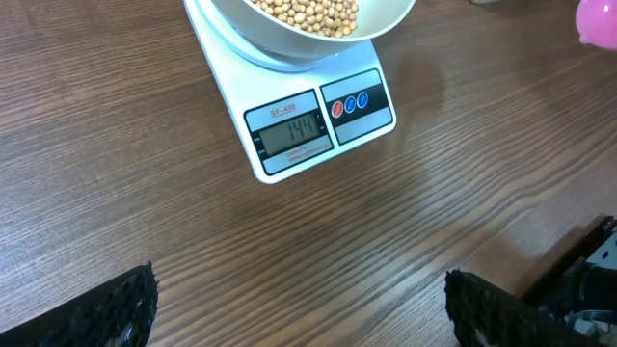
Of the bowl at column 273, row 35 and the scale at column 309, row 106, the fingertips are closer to the bowl.
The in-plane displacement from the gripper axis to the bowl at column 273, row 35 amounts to 0.8 inches to the left and 2.5 inches up.
